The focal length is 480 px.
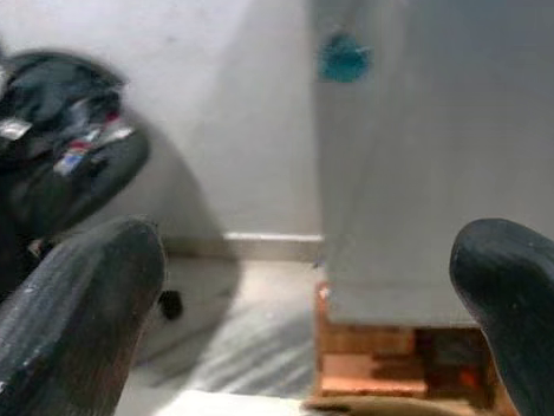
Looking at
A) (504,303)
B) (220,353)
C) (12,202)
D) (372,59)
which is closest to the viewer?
(504,303)

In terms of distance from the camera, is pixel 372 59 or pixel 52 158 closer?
pixel 372 59

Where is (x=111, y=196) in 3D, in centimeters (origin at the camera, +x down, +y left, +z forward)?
(-2.4, 34.6, 100.7)

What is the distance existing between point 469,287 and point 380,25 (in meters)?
0.570

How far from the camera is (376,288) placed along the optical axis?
81.9 cm

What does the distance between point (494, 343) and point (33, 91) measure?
107.9cm

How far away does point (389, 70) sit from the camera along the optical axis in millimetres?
628

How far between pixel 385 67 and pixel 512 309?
58.9cm

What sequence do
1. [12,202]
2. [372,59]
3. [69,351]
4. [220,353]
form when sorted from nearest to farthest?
[69,351] → [372,59] → [12,202] → [220,353]

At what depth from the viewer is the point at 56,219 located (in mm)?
892

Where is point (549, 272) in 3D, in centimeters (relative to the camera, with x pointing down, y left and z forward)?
(1.0, -4.3, 7.4)

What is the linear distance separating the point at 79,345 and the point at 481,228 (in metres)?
0.074

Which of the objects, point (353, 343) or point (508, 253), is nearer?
point (508, 253)

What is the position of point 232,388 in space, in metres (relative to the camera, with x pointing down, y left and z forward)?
(0.392, 0.099, 1.043)

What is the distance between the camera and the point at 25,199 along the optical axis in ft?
2.809

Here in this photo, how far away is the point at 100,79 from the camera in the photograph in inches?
44.27

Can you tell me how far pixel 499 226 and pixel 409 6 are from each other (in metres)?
0.570

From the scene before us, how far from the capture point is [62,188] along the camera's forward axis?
903 mm

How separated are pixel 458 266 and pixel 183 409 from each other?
3.380ft

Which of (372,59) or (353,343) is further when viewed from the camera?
(353,343)

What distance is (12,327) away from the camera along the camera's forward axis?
6.2 centimetres

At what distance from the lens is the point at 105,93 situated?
1.097 metres

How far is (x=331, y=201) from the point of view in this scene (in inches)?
29.37
